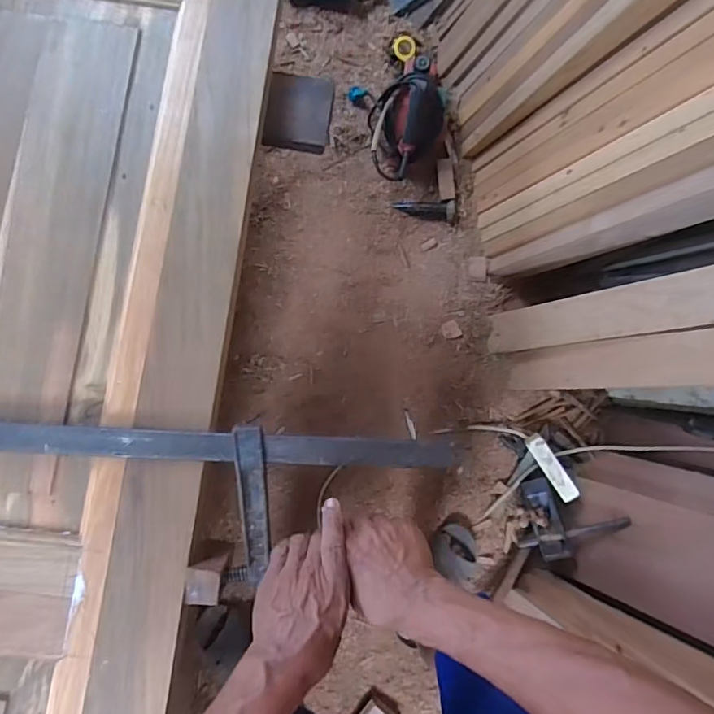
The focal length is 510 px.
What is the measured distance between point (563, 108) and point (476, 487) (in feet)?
2.654

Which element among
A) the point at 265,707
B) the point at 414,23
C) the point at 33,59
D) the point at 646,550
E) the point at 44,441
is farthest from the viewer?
the point at 414,23

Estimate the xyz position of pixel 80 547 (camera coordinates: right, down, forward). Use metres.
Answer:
(-0.275, 0.190, 0.505)

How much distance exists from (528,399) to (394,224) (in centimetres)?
53.6

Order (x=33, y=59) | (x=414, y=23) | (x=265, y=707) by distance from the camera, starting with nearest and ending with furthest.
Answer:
1. (x=265, y=707)
2. (x=33, y=59)
3. (x=414, y=23)

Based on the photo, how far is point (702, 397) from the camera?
3.633 ft

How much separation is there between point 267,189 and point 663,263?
0.948 meters

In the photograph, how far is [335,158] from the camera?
124.8cm

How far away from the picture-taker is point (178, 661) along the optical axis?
500 millimetres

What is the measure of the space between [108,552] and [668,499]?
1079 millimetres

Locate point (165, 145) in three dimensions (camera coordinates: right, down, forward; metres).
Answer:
(-0.214, -0.235, 0.566)

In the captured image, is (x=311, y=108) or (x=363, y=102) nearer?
(x=311, y=108)

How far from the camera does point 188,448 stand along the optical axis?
1.675ft

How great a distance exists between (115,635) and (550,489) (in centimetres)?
93.7

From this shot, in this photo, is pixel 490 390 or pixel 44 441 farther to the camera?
pixel 490 390

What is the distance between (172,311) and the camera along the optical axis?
0.539 metres

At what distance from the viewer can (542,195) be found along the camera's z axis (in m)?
1.031

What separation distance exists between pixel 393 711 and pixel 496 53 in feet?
4.817

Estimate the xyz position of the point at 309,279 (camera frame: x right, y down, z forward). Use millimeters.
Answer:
(-115, -188, 1225)

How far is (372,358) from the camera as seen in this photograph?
122.6 centimetres

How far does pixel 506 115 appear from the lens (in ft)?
3.593

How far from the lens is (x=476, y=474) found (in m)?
1.176

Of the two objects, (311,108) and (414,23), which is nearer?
(311,108)
